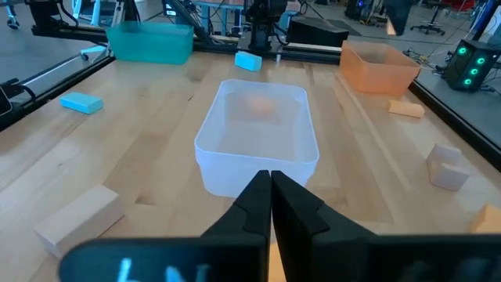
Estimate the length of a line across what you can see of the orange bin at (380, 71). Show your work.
True span ≈ 18.9 cm
Opposite edges: (340, 64), (418, 73)
Apparent span = √((418 - 340)² + (73 - 64)²) = 79 px
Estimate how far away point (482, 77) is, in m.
3.19
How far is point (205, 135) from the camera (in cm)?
29.0
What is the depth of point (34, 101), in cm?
41.7
